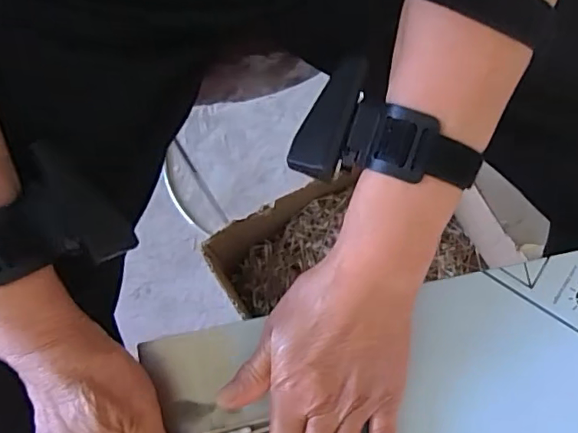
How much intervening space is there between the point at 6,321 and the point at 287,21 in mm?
287

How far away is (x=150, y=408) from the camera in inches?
11.77

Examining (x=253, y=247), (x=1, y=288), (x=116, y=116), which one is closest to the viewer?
(x=1, y=288)

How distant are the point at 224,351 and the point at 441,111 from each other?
8.40 inches

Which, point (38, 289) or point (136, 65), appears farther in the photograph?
point (136, 65)

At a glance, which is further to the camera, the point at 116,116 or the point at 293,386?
the point at 116,116

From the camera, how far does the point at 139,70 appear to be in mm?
410

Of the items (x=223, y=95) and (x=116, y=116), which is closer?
(x=116, y=116)

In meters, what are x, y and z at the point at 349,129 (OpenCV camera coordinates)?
(0.036, -0.047, 0.298)

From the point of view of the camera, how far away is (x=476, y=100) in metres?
0.27

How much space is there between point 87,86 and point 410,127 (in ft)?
0.75

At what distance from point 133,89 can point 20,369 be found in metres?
0.20

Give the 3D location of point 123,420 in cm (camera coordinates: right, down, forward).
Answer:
(-8.6, 11.0, 28.7)

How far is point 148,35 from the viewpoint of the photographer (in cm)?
40.9

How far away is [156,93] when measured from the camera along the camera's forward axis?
1.376ft

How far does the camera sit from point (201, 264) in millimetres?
845

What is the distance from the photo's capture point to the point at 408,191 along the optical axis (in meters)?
0.27

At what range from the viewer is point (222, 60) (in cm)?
43.5

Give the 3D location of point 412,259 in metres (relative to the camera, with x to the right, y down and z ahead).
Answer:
(0.069, 0.024, 0.279)

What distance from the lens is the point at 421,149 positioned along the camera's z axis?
26.8 cm

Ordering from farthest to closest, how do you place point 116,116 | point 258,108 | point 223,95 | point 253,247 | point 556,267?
point 258,108 > point 253,247 > point 223,95 > point 116,116 > point 556,267

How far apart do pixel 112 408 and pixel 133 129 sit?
202mm

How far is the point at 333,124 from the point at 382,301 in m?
0.10
